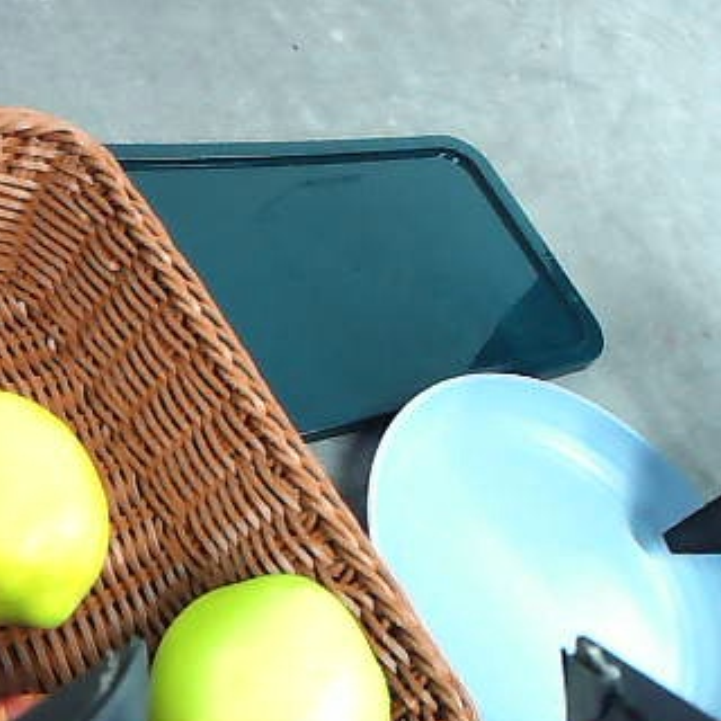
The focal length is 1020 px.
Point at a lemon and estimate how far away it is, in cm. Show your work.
Position in the image: (1, 505)
Edges: (3, 390), (3, 625)
Size in the image = 625 - 390 = 235 px
Real size ≈ 7.1 cm
Depth = focal length · real size / size in the image = 1020 · 7.1 / 235 = 30.8 cm
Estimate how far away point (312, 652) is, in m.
0.286
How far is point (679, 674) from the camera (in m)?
0.463
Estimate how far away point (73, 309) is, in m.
0.388
